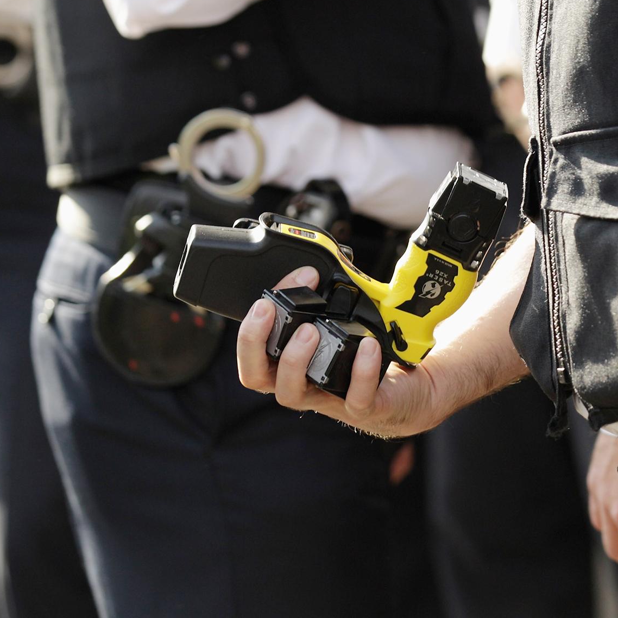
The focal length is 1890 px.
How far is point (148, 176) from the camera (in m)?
1.489
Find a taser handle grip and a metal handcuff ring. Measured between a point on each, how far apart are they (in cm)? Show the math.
Taser handle grip: pixel (243, 266), depth ≈ 106.9 cm
Metal handcuff ring: pixel (197, 137), depth ≈ 143.4 cm
Difference in the image plane ≈ 12.2 cm
Depth difference = 143.4 - 106.9 = 36.5 cm
Total distance = √(difference in the image plane² + depth difference²) = √(12.2² + 36.5²) = 38.5 cm
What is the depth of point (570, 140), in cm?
102.0
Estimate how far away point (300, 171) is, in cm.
147.7
